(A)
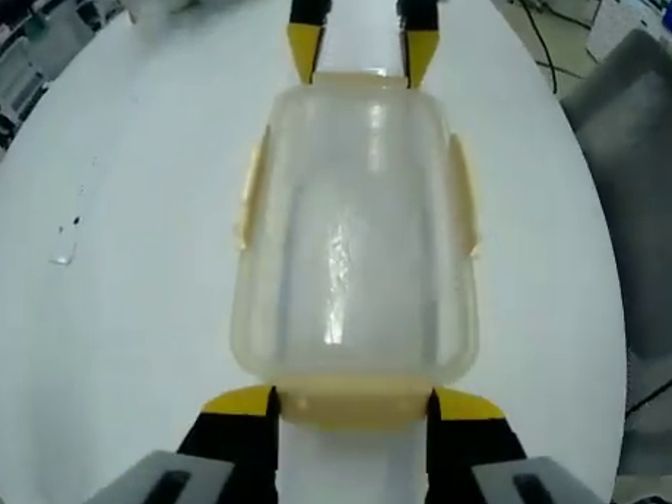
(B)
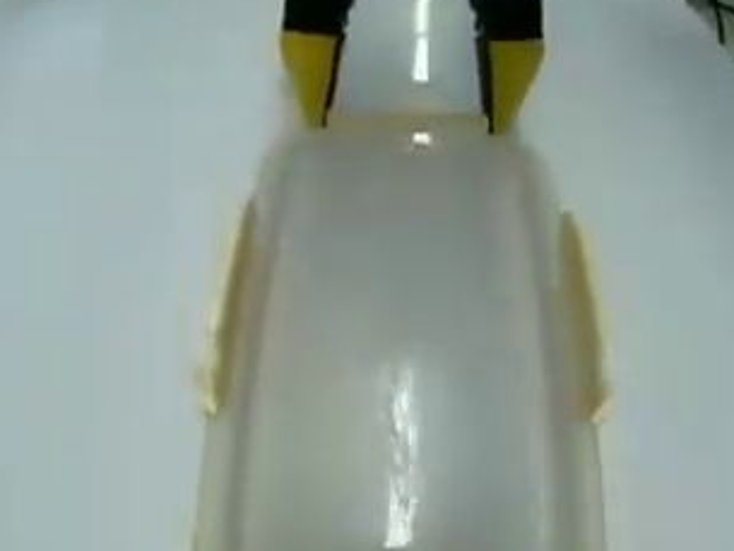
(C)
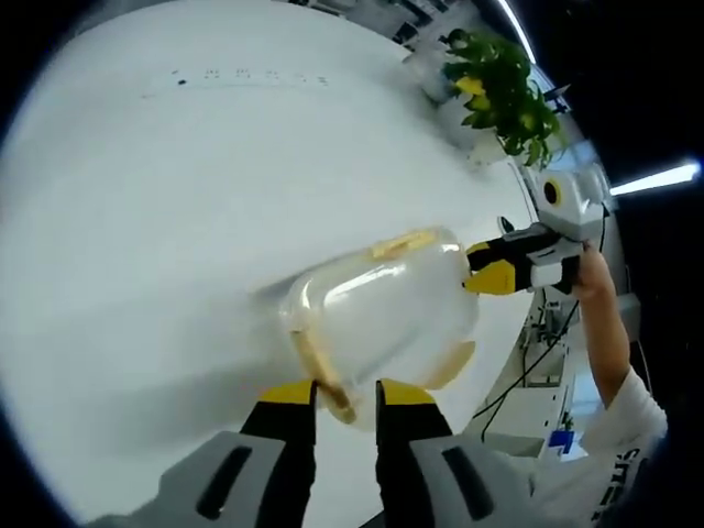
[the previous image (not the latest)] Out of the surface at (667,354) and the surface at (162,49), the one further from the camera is the surface at (162,49).
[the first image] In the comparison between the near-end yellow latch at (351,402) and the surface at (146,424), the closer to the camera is the near-end yellow latch at (351,402).
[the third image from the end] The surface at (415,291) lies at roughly 17.0 cm from the camera.
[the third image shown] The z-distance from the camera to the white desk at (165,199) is 13.8 cm.
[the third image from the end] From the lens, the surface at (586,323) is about 18.7 cm away.
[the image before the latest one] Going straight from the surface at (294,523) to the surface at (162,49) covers 28.4 cm.
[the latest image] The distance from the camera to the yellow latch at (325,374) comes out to 10.8 cm.
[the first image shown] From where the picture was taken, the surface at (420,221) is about 18.5 cm away.
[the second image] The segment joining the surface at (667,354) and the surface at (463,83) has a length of 15.9 cm.
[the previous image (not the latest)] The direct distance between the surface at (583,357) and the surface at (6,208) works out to 26.0 cm.
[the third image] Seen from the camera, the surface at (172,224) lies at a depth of 13.9 cm.
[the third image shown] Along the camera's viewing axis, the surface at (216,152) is 16.8 cm out.
